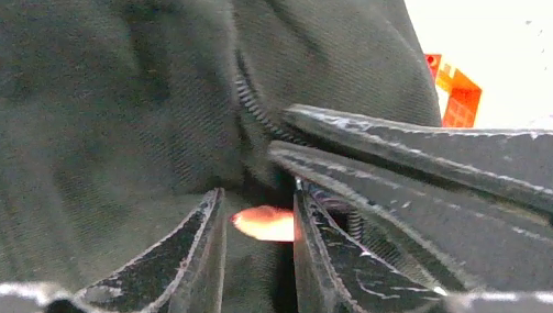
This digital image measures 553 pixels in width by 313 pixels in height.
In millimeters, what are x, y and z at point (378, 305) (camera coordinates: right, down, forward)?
(14, 20, 66)

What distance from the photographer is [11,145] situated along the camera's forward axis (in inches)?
4.88

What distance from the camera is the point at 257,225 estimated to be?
0.157 m

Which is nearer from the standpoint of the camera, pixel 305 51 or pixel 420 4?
pixel 305 51

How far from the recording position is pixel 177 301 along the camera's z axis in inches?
2.66

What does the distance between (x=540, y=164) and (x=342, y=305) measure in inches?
1.89

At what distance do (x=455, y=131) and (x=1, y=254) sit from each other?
12.2 cm

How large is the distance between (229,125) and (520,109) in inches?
23.63

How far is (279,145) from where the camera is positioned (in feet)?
0.410

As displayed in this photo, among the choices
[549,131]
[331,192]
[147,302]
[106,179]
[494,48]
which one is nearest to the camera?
[147,302]

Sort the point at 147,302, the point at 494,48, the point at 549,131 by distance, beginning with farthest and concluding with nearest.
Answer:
1. the point at 494,48
2. the point at 549,131
3. the point at 147,302

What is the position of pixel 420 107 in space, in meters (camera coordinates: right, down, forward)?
(0.047, -0.016, 0.156)

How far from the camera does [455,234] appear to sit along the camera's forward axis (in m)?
0.092

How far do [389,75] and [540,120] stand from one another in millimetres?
638

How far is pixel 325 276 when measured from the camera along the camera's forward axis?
3.24 inches

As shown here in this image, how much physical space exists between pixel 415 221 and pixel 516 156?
0.023 m

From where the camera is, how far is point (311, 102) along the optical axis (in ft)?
0.434

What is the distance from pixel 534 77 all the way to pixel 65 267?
0.663 metres

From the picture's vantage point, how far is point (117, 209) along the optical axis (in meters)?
0.146

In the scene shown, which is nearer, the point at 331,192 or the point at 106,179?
the point at 331,192

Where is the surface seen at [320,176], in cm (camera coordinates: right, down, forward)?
(1.0, 0.5, 11.4)

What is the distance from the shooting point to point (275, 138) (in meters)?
0.133

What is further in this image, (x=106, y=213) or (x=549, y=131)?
(x=106, y=213)
